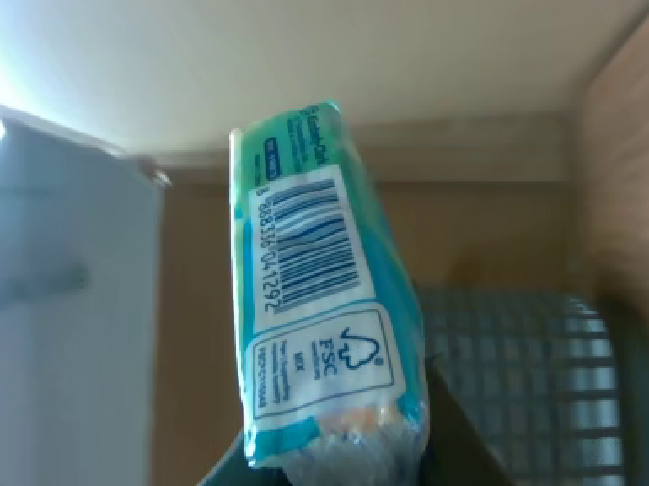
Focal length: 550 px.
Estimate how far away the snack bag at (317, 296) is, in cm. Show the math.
Physical size ≈ 2.5 cm
Opposite edges: (235, 302), (411, 290)
Apparent size = √((411 − 235)² + (302 − 290)²) = 176 px
Distance from the camera = focal length × physical size ÷ apparent size = 550 × 2.5 ÷ 176 = 7.8 cm
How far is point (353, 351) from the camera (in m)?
0.07
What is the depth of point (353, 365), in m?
0.07
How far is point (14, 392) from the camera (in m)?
2.11
